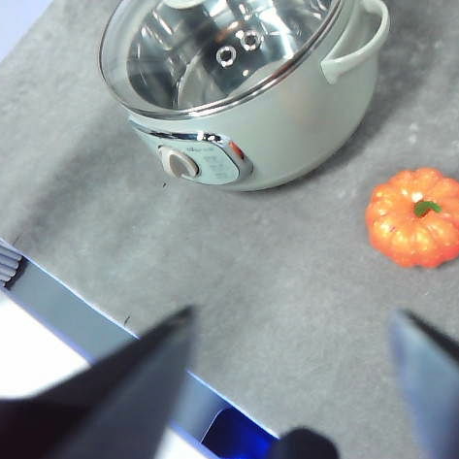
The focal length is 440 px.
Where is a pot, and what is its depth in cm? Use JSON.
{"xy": [243, 92], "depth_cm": 32.6}
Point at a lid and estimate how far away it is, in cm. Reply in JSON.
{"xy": [178, 58], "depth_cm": 48.5}
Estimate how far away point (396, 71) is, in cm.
46.5
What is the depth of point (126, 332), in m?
0.444
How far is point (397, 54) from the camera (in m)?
0.474
